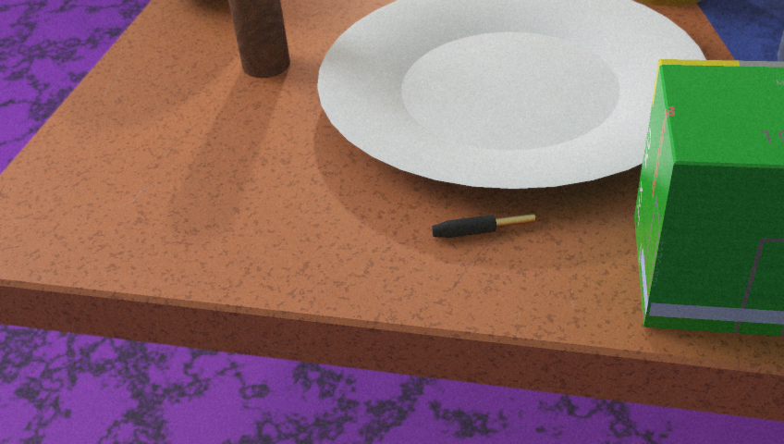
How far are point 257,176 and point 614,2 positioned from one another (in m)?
0.227

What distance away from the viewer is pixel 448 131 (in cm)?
42.4

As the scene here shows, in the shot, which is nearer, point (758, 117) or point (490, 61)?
point (758, 117)

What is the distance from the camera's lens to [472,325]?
13.19 inches

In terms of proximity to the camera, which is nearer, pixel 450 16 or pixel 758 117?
pixel 758 117

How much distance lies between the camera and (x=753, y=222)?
0.944 feet

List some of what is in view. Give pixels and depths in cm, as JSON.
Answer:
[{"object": "plug", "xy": [478, 225], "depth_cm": 36.9}]

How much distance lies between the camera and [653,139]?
12.89 inches

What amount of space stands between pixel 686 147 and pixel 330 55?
23.1 centimetres

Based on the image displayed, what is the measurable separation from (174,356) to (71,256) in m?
1.000

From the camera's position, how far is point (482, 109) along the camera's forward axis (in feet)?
1.434

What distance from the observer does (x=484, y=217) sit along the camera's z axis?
37.0 centimetres

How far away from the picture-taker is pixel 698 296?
0.313m

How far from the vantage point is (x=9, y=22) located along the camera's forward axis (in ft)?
7.285

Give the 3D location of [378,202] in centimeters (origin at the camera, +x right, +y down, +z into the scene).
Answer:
(-0.6, -0.9, 39.4)

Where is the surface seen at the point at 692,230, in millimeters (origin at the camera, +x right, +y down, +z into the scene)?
(101, 3, 294)

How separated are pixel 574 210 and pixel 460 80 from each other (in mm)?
112

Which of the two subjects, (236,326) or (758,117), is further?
(236,326)
